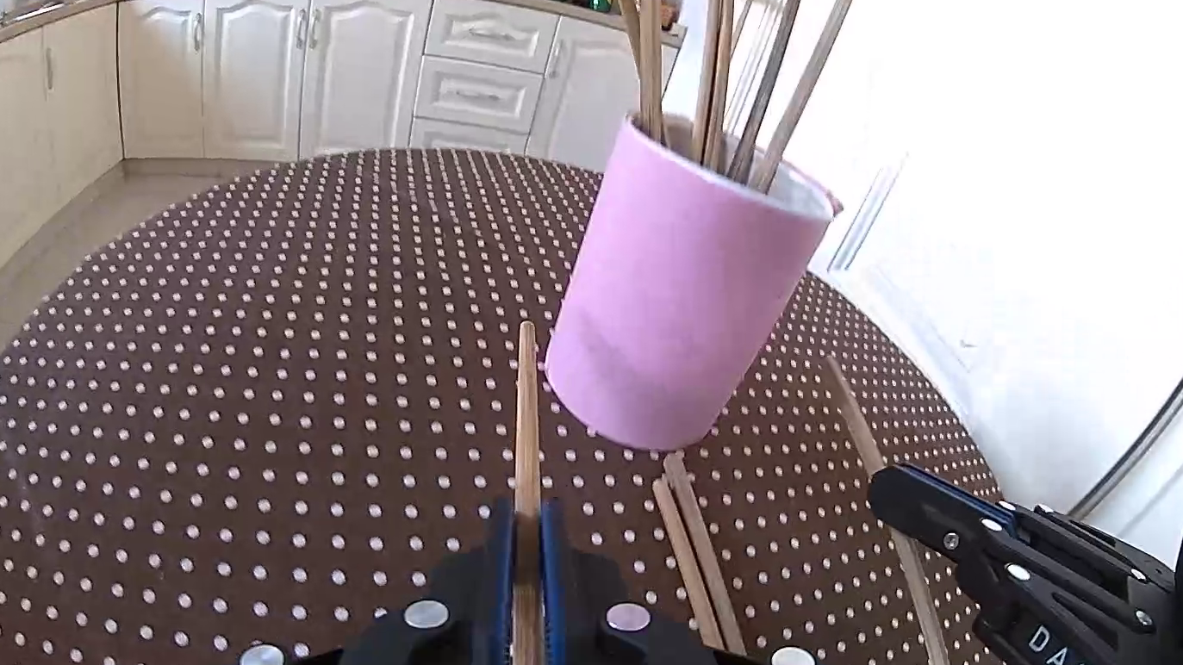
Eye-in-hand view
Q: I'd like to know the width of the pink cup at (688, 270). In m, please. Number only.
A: 0.072
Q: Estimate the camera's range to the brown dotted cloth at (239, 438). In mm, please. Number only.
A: 162
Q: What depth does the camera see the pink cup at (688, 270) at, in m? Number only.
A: 0.151
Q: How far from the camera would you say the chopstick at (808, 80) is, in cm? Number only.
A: 16.5
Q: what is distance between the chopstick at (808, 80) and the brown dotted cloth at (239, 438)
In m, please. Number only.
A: 0.251
